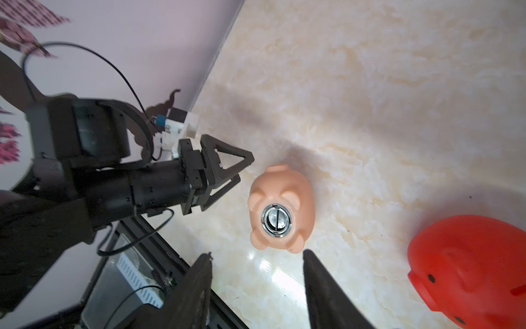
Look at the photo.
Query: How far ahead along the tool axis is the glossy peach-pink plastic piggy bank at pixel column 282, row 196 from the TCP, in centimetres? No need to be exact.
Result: 14
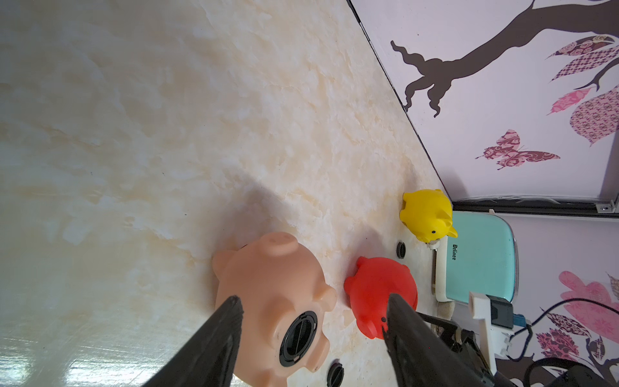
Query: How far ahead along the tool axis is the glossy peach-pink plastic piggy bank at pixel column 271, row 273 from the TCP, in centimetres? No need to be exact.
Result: 6
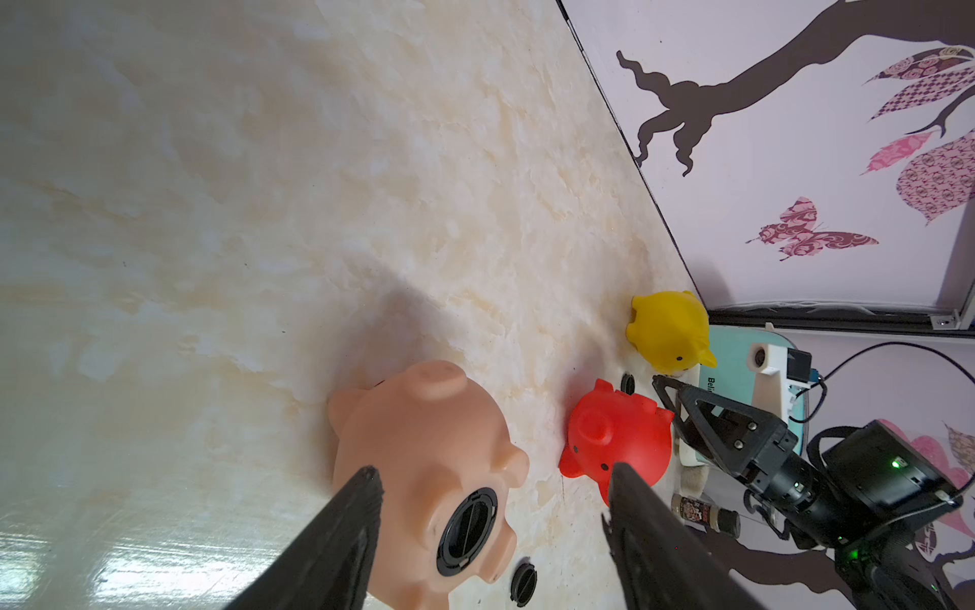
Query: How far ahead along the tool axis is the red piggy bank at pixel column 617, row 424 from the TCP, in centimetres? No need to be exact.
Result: 20
